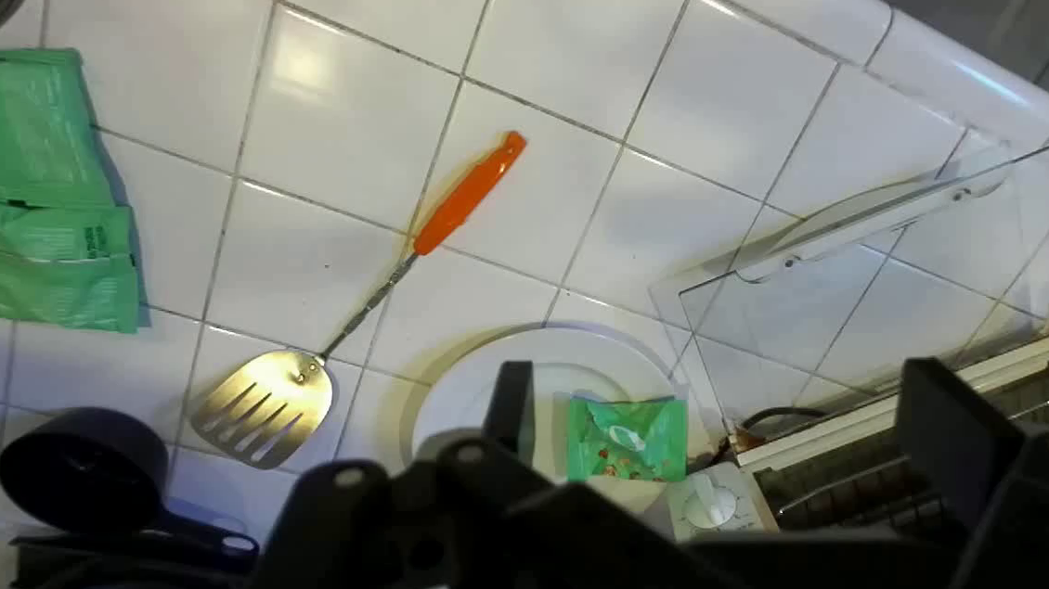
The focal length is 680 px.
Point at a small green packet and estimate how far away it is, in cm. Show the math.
Position in the image: (628, 436)
Opposite edges: (569, 438), (686, 440)
Span in the image = sqrt((686 - 569)^2 + (440 - 438)^2) = 117 px
Actual span: about 9.4 cm
Depth = focal length * actual span / span in the image = 680 * 9.4 / 117 = 54.6 cm
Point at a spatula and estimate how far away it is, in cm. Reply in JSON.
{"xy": [261, 413], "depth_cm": 51.0}
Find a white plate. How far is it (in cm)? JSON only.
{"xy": [590, 366], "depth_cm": 51.1}
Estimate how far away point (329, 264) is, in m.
0.469
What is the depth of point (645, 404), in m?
0.530
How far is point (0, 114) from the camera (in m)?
0.379
